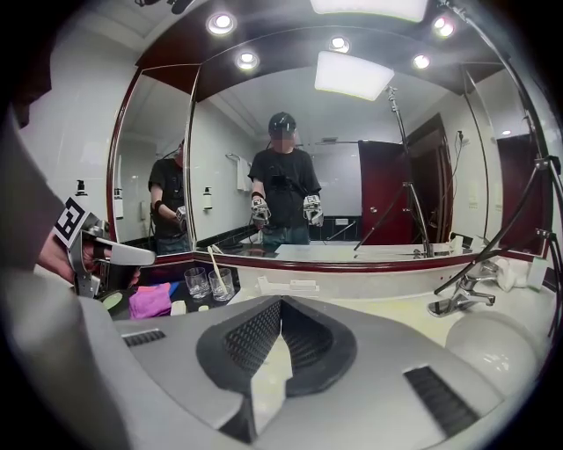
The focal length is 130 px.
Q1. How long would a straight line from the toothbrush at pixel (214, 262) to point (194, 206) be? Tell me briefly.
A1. 0.599 metres

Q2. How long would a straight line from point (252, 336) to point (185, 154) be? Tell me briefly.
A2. 0.672 metres

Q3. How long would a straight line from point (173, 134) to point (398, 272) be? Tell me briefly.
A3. 2.396 metres

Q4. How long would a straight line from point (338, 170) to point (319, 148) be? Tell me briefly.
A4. 0.517 metres

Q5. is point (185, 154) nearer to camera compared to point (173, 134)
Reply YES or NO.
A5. YES

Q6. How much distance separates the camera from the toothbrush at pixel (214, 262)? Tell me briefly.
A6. Around 0.442 metres.

